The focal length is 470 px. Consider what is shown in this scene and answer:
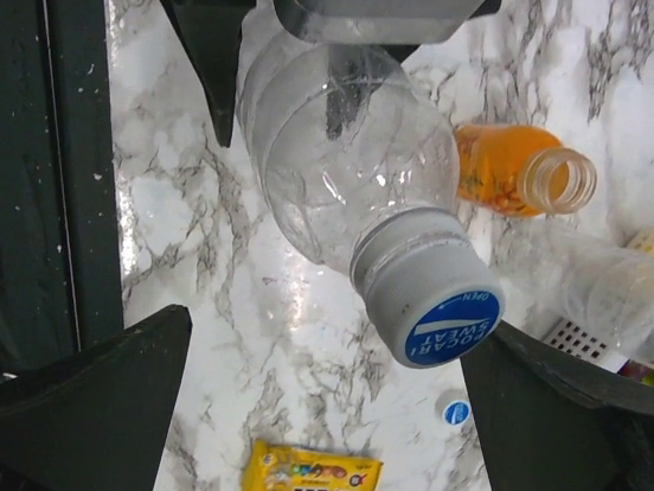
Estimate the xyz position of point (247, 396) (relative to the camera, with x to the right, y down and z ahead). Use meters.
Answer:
(-0.068, 0.129, 0.396)

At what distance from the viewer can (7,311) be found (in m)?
0.338

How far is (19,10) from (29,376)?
29.5cm

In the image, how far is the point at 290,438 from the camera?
416 millimetres

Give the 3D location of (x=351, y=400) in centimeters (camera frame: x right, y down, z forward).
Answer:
(2.2, 14.0, 41.8)

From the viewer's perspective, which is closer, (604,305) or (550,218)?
(604,305)

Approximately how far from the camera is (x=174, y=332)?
0.448ft

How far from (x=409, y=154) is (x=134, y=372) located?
0.086 metres

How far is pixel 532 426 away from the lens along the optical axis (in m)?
0.087

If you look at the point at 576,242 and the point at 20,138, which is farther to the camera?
the point at 576,242

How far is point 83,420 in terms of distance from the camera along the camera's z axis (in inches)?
3.48

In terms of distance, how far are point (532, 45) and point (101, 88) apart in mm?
320

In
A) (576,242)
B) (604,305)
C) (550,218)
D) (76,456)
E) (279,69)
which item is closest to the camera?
(76,456)

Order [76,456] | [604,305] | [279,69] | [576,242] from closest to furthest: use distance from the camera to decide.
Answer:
[76,456], [279,69], [604,305], [576,242]

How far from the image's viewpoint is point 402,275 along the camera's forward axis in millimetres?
102

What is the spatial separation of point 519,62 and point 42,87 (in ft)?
1.131

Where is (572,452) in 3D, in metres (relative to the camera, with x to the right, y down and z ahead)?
(0.039, 0.033, 0.072)

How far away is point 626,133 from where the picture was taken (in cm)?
39.9

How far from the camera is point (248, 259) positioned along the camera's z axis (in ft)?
1.190

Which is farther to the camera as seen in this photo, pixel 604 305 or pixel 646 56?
pixel 646 56

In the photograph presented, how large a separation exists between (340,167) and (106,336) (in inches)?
12.11

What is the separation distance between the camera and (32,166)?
0.317 meters
